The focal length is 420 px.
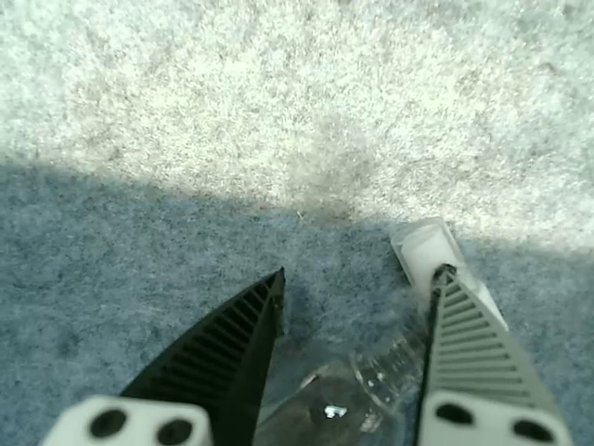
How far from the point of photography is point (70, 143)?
0.134 meters

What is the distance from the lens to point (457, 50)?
12.0 cm

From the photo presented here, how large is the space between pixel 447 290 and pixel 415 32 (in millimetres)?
73

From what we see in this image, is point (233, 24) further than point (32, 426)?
No

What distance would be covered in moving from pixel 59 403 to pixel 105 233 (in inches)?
2.93

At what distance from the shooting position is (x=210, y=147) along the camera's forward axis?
0.131m

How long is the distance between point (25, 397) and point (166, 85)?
0.433 feet

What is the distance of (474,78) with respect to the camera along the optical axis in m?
0.122

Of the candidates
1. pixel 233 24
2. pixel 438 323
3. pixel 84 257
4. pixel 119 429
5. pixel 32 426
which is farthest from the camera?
pixel 32 426

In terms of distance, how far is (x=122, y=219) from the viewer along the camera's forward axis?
0.458 feet

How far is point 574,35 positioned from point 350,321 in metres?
0.109

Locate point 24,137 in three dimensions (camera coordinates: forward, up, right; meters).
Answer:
(0.134, 0.027, -0.087)

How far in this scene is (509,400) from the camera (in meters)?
0.077

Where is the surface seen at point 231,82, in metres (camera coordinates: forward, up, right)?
(0.126, 0.042, -0.019)

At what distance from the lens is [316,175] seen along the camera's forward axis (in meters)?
0.131

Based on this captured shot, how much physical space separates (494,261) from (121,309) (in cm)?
12.8

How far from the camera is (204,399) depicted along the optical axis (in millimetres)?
86

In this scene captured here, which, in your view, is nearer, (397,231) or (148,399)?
(148,399)

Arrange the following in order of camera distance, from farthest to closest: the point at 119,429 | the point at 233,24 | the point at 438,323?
the point at 233,24, the point at 438,323, the point at 119,429

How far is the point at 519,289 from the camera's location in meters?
0.138

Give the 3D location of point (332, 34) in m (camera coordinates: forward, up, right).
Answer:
(0.121, 0.054, 0.010)

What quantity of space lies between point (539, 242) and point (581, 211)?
1.5cm

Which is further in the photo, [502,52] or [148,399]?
[502,52]
